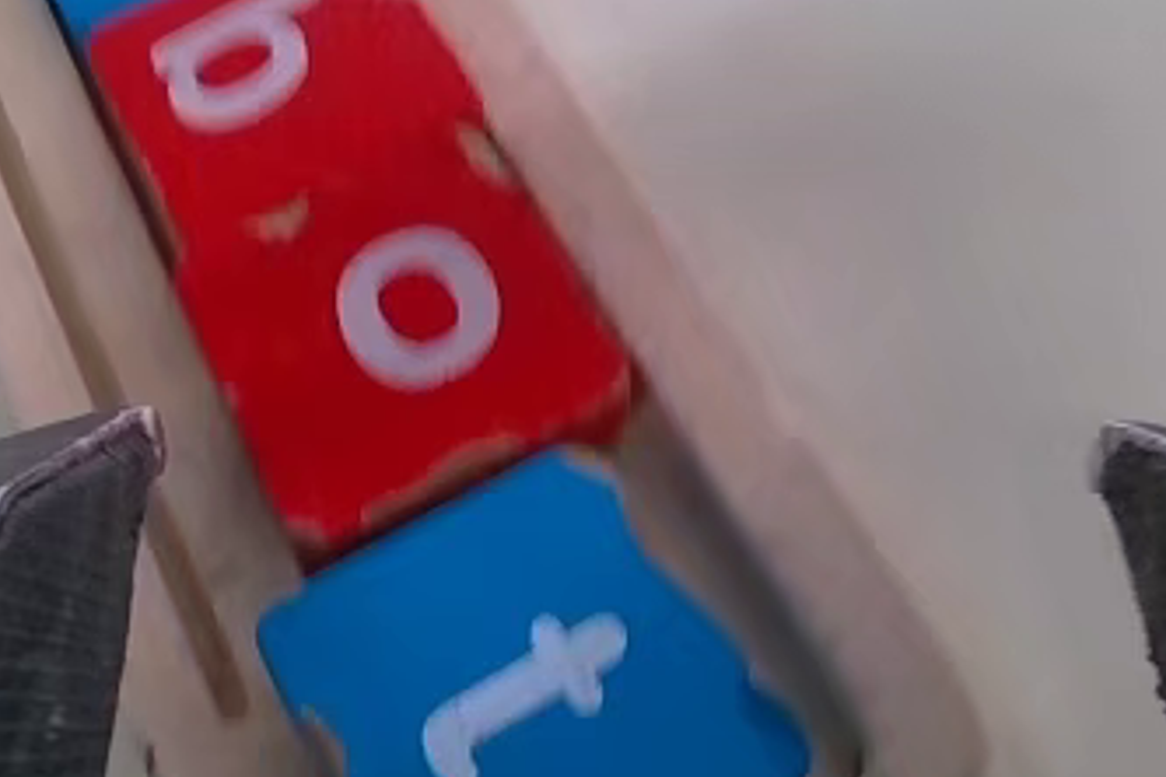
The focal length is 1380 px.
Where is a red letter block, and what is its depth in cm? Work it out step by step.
Location: (407, 337)
Edges: (234, 411), (566, 261)
Size in pixels = sqrt((566 - 234)^2 + (411 - 261)^2) = 364 px
Physical size: about 3.1 cm
Depth = focal length * physical size / size in pixels = 1380 * 3.1 / 364 = 11.8 cm
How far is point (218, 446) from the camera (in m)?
0.12
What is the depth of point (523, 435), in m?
0.11
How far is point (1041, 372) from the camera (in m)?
0.11
